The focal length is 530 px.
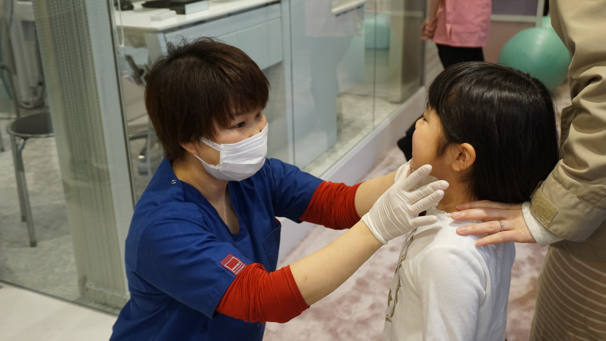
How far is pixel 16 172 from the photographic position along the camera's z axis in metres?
1.66

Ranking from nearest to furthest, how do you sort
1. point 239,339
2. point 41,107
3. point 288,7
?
point 239,339 → point 41,107 → point 288,7

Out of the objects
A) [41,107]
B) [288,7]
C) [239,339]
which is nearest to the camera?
[239,339]

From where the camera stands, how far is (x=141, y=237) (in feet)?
3.53

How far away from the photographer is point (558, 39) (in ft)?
11.9

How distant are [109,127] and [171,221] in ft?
2.45

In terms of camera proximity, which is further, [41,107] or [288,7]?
[288,7]

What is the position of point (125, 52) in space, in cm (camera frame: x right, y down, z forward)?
(-55, -37, 167)

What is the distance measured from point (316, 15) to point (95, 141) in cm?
125

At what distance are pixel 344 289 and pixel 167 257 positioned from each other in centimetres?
127

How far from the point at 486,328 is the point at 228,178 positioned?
0.61 metres

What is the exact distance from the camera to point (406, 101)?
389cm

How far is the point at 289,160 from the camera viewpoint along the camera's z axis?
8.31 ft

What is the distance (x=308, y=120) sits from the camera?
2654 millimetres

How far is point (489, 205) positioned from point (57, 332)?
4.81ft

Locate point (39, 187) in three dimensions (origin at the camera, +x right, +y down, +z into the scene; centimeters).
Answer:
(-85, 6, 172)

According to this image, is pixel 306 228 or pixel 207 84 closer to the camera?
pixel 207 84

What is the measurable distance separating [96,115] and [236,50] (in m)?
0.70

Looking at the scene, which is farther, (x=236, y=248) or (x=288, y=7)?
(x=288, y=7)

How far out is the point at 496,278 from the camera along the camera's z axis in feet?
3.33

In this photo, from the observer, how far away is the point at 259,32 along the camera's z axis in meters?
2.11

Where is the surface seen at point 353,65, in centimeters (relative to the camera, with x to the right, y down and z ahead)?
(28, -59, 299)

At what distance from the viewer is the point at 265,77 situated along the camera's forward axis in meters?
1.19
